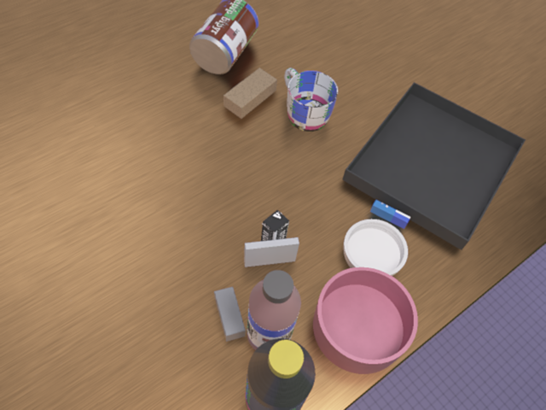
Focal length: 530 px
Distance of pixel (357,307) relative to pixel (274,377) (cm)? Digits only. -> 21.2
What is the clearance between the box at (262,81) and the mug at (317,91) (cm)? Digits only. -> 1.2
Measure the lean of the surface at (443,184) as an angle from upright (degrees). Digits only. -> 90
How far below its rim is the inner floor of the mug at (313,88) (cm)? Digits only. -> 5.6
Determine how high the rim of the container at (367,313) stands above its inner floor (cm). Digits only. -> 4.2
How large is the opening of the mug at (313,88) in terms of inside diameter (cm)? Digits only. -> 7.1
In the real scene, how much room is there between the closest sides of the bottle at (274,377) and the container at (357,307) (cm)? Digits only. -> 4.5
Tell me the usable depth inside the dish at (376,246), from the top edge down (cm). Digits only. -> 1.4
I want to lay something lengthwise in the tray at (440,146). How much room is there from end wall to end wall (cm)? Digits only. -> 21.2
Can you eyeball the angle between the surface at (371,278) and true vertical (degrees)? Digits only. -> 1
